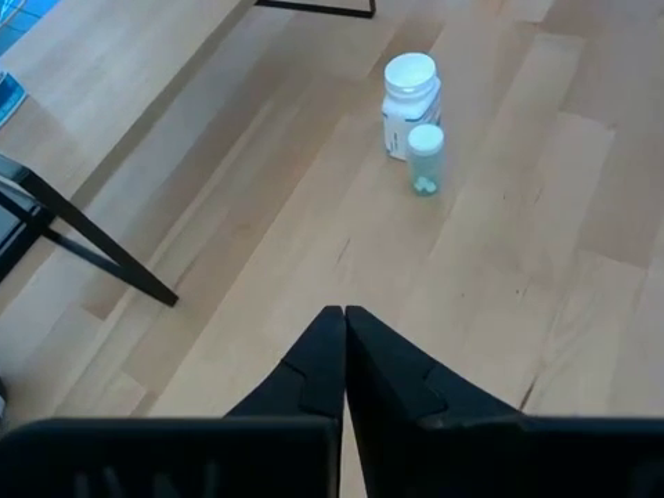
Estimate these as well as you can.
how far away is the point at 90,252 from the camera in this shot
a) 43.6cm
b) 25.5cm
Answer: a
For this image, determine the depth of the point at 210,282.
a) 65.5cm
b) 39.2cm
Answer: b
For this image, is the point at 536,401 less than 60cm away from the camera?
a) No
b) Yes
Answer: b
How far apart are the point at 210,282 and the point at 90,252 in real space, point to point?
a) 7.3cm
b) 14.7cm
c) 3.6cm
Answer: b
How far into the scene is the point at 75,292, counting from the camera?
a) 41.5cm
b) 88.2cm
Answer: a
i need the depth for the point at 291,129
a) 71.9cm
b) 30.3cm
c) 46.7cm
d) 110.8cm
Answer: c
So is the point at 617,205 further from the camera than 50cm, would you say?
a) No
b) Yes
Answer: a
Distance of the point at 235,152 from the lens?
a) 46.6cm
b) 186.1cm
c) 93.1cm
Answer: a
